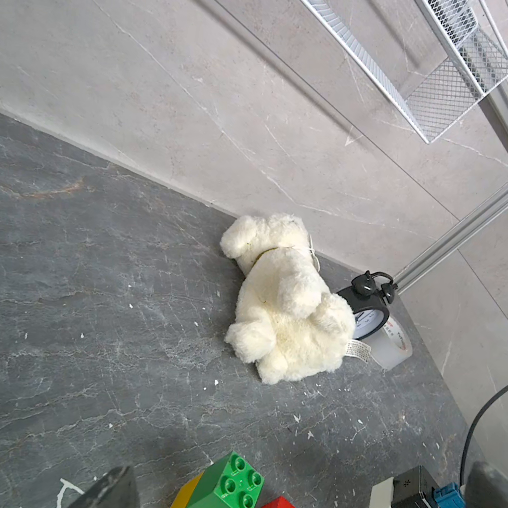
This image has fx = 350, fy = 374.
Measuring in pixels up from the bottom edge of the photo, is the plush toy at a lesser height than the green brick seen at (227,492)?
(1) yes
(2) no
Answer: 2
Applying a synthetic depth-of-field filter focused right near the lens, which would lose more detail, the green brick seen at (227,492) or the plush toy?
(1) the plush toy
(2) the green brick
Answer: 1
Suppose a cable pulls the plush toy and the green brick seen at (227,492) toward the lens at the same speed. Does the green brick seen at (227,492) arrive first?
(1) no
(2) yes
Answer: 2
